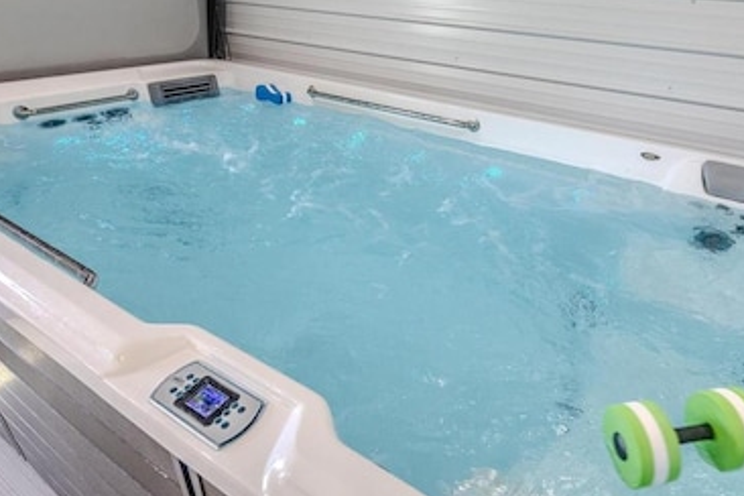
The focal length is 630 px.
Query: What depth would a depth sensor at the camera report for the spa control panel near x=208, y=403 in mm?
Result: 1171
